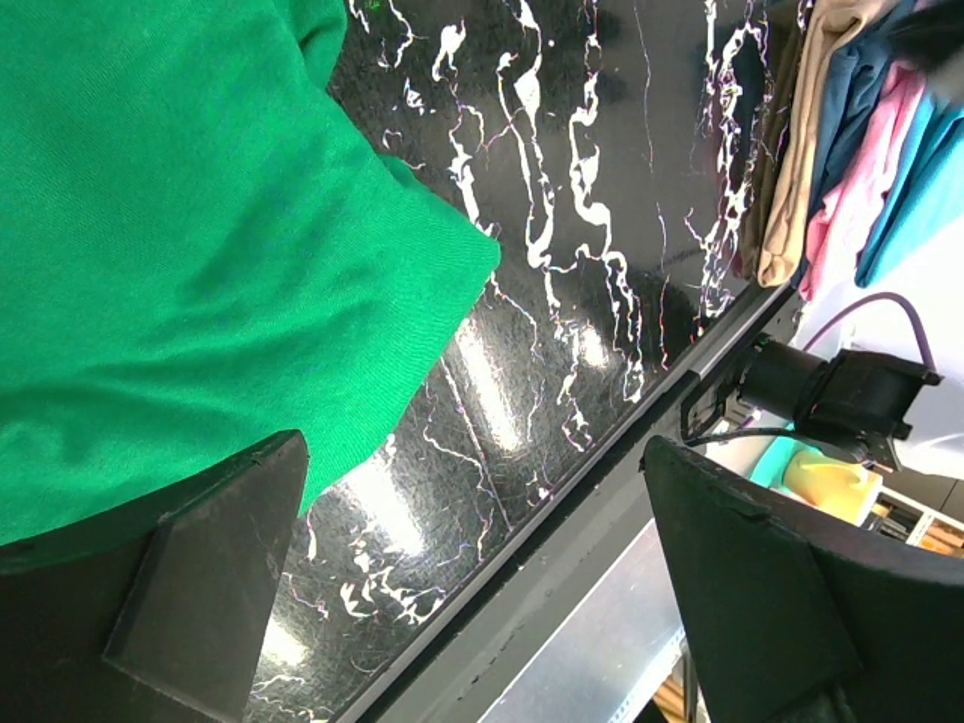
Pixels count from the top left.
- gripper advance to level with the green cloth near column 226, row 277: 42 mm.
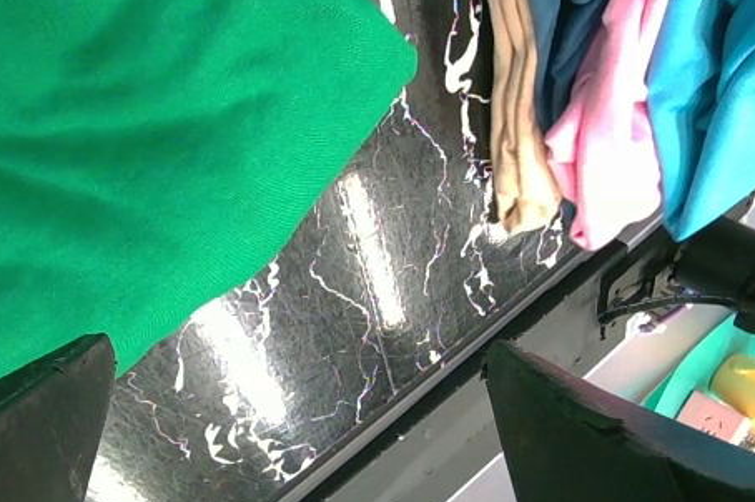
- gripper advance to level with the green cloth near column 77, row 83: 60 mm.
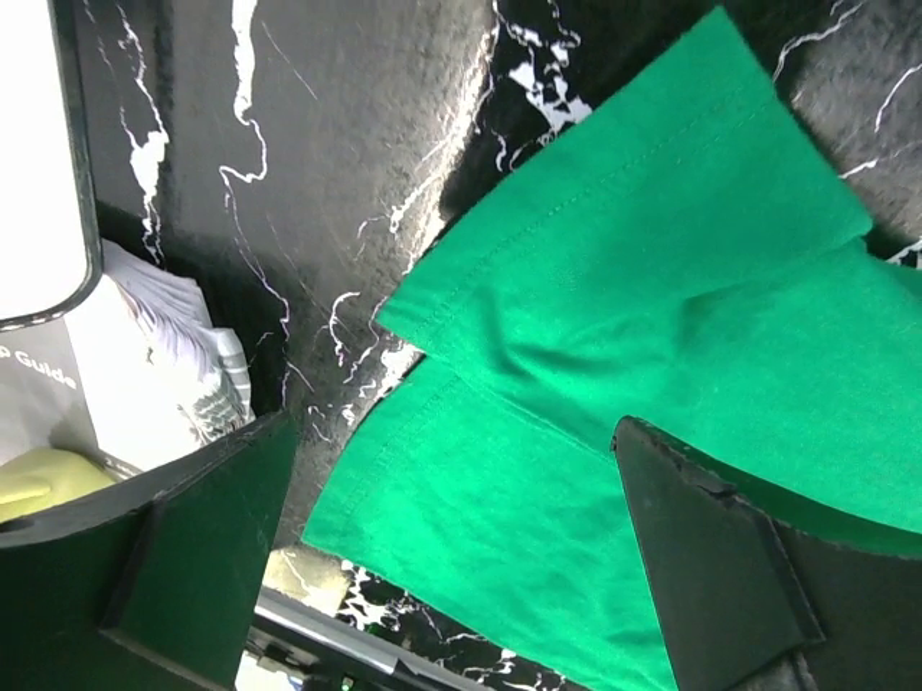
- gripper advance to level with the green cloth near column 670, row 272: 39 mm.
